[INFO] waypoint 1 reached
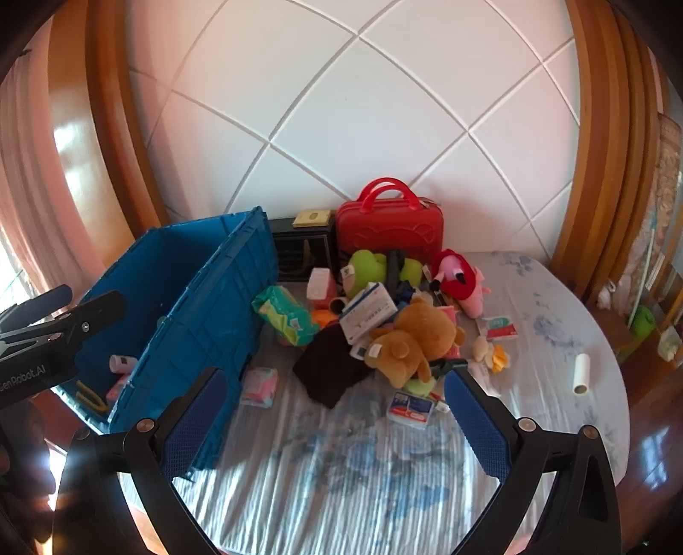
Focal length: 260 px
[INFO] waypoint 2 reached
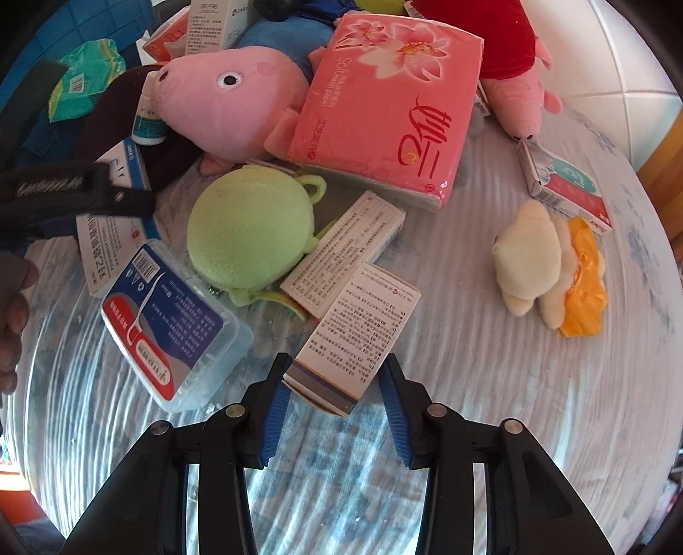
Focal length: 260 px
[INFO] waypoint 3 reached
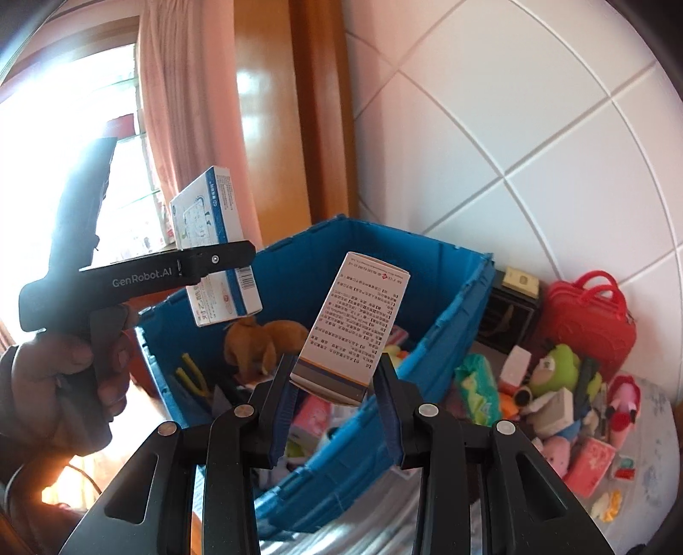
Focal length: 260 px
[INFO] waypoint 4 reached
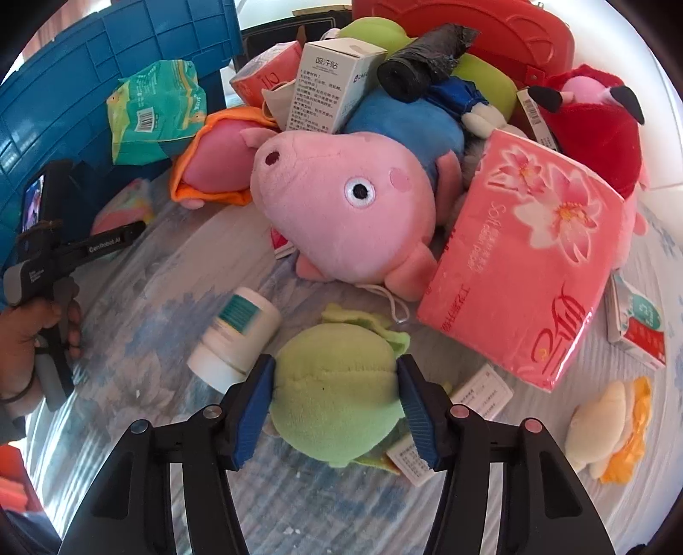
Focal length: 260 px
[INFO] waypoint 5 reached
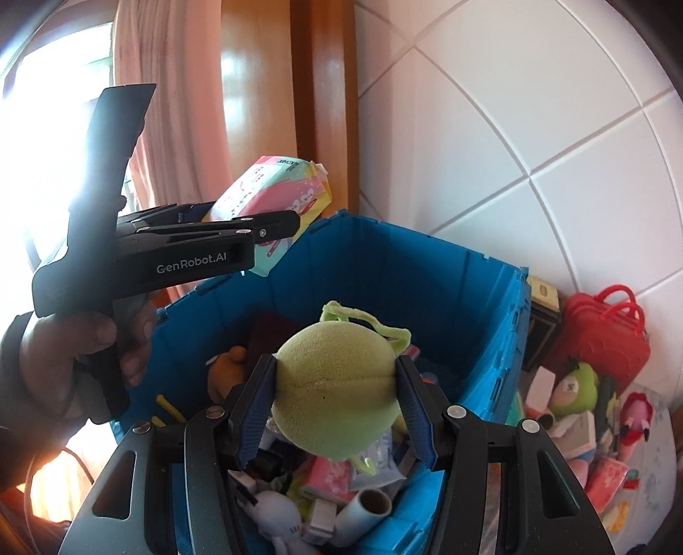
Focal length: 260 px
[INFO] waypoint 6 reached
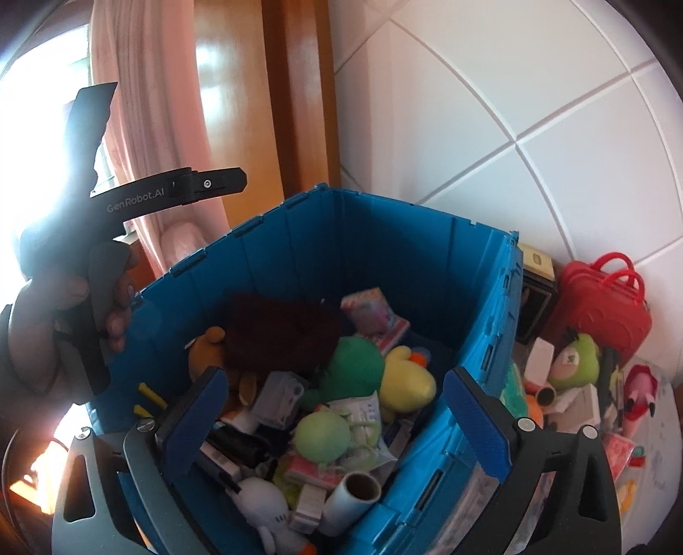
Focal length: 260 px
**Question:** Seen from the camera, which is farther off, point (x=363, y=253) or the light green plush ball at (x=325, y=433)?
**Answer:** point (x=363, y=253)

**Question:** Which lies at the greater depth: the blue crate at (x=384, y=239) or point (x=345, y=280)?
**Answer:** point (x=345, y=280)

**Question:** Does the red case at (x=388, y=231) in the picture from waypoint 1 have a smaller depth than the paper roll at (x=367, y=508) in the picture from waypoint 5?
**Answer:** no

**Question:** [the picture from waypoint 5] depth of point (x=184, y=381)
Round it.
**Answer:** approx. 14in

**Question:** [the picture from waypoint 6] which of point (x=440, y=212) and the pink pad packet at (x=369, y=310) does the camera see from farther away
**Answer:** the pink pad packet at (x=369, y=310)

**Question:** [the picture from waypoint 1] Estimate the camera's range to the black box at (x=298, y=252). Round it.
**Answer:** approx. 30in

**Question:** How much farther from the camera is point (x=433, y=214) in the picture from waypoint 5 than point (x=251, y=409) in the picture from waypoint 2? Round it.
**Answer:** 22in

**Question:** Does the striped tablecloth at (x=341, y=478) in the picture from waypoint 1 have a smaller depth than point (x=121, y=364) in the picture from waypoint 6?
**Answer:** no

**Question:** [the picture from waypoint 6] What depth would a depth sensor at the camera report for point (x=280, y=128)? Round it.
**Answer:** approx. 22in

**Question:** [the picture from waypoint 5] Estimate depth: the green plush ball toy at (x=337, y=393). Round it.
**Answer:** approx. 4in

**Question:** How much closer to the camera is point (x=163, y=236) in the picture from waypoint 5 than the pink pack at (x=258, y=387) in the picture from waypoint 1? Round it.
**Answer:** 16in

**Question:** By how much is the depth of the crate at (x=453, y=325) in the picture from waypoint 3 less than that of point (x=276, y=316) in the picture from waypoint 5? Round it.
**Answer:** 4in

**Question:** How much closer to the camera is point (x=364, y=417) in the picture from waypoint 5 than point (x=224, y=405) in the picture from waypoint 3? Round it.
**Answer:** 14in

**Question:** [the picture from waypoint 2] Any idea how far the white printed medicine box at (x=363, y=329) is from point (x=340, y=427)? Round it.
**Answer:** approx. 2in

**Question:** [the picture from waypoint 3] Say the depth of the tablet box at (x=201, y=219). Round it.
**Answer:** approx. 7in

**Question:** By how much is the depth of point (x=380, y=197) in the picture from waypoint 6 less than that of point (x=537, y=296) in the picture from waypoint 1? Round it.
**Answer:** 7in

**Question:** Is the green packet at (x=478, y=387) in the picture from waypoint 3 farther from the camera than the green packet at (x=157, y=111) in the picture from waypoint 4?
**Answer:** yes

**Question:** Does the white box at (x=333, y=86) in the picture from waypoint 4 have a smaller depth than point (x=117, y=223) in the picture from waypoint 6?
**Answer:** no

